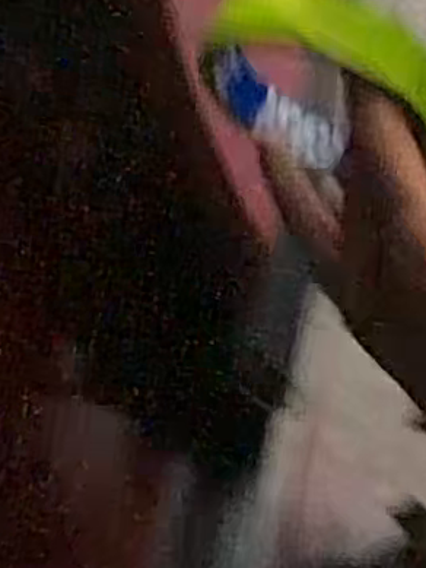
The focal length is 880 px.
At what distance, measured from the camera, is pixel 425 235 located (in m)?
0.26

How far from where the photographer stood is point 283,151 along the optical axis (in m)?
0.33

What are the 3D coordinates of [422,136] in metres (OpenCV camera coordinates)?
(0.063, -0.044, 0.257)

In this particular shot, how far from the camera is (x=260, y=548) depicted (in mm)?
822

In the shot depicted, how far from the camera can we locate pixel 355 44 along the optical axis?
0.842 ft

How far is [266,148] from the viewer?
1.076 feet

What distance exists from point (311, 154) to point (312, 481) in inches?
23.80

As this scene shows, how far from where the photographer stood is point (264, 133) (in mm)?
330

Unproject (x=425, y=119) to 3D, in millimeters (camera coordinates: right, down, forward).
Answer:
(64, -50, 259)

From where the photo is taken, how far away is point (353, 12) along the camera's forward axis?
0.25 m

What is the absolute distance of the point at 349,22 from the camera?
25.4 cm

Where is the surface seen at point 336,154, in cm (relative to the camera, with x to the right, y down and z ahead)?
(4.6, -4.9, 32.9)

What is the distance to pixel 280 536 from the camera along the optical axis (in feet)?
2.74
